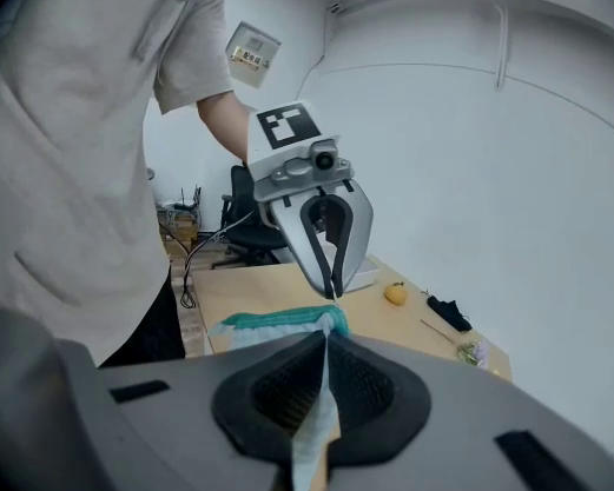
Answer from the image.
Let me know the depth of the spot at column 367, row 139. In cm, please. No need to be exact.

111

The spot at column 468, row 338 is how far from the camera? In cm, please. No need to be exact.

55

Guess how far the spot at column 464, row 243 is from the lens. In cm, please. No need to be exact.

69

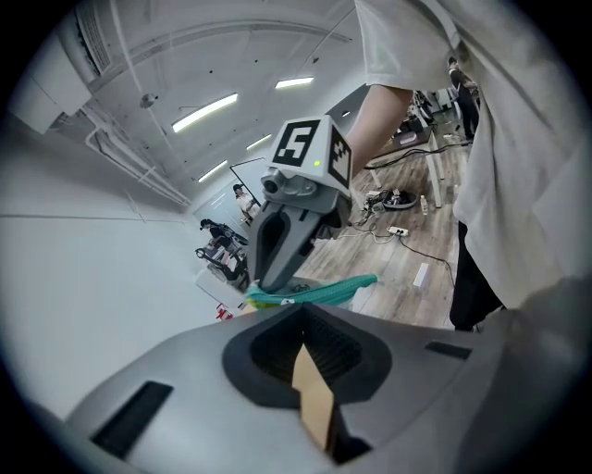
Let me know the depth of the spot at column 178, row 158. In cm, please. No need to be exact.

316

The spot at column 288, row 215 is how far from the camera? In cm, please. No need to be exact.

15

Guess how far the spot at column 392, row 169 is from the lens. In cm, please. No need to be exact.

241

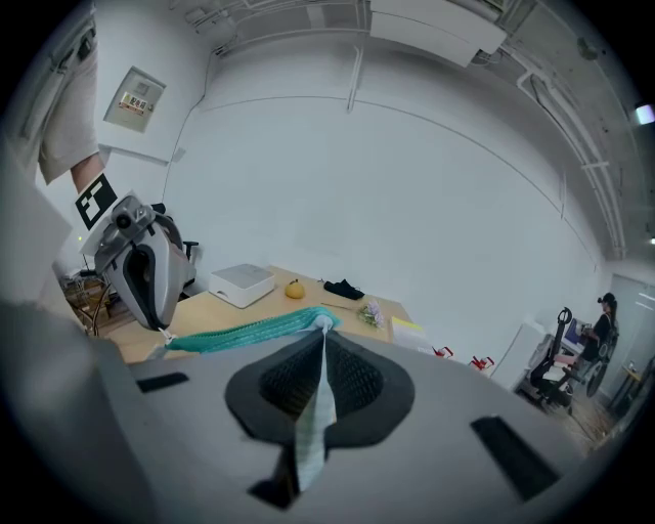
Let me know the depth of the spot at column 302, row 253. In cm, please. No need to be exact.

108

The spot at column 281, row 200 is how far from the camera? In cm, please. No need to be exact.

104

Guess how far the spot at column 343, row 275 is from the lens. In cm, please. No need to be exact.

106

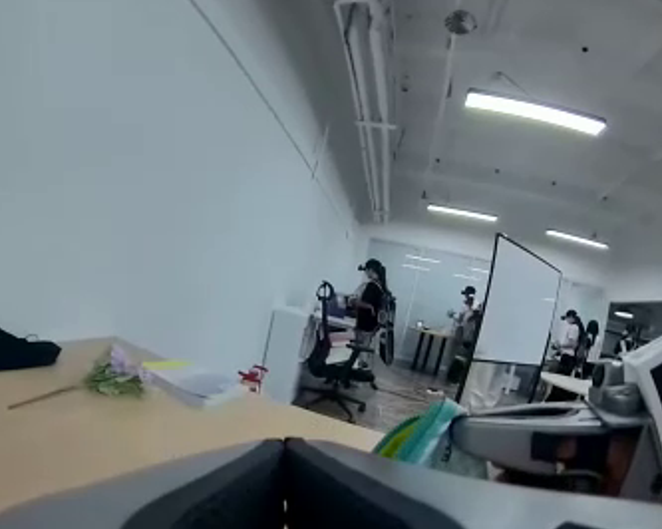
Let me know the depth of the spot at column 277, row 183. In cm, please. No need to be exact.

209

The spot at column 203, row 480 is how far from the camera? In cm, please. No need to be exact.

6

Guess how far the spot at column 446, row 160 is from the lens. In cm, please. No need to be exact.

507

